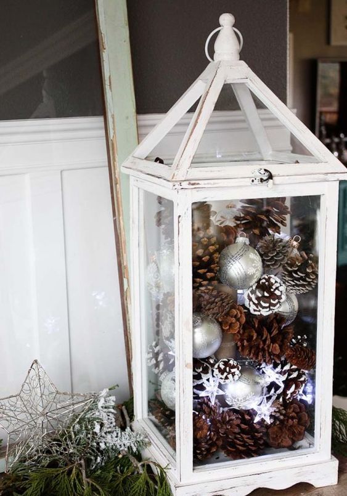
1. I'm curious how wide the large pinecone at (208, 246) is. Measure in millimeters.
Approx. 58 millimeters.
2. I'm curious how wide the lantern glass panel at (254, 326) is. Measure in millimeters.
Approx. 179 millimeters.
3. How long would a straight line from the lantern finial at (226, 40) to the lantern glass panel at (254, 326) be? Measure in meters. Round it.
Approx. 0.42 meters.
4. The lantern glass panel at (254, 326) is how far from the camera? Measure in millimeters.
Approx. 1416 millimeters.
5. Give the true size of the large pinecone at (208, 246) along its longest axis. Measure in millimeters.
Approx. 119 millimeters.
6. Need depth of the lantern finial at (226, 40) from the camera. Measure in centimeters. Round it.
Approx. 139 centimeters.
